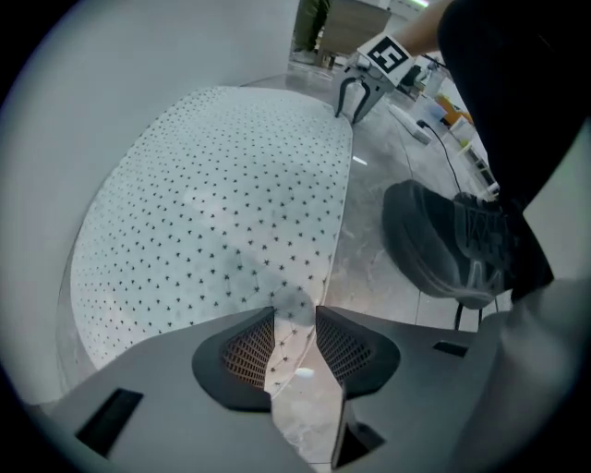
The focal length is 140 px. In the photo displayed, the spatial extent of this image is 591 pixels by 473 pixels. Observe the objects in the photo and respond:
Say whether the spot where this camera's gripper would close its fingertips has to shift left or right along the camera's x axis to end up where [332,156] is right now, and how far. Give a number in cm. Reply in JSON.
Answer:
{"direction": "right", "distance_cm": 5.0}

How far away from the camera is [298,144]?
7.44 inches

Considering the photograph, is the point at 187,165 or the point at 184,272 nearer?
the point at 184,272

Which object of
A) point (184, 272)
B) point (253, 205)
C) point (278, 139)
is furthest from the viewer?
point (278, 139)

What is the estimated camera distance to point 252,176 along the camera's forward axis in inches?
5.97

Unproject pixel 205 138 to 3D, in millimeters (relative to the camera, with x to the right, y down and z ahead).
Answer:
(-132, -149, 159)

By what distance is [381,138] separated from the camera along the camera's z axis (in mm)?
240

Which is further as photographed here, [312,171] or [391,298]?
[312,171]

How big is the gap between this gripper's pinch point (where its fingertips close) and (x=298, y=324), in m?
0.033

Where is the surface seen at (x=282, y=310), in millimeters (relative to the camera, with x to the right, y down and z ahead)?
(-11, 66, 118)

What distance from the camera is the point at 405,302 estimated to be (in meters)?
0.133

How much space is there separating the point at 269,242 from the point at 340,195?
0.109m

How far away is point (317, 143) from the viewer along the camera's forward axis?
0.636 feet

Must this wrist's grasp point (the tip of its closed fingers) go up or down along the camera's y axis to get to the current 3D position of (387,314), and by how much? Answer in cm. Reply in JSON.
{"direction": "down", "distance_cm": 3.1}

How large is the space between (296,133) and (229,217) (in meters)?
0.177

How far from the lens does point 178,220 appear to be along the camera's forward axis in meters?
0.122

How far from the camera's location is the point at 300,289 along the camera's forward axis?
4.84 inches

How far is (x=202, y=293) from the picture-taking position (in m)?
0.104

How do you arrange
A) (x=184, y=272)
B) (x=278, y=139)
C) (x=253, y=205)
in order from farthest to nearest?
(x=278, y=139) → (x=253, y=205) → (x=184, y=272)

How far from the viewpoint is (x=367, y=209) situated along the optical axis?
0.166m

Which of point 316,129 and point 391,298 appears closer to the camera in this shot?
point 391,298

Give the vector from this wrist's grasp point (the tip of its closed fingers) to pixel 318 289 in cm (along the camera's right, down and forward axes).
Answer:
(1.4, -0.5, 1.7)

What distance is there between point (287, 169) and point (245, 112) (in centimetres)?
14.9

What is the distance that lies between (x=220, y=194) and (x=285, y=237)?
0.286ft

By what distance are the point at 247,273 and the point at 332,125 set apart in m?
0.288

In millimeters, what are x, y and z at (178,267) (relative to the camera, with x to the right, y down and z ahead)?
(-109, 27, 108)

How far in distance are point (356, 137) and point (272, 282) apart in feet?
0.941
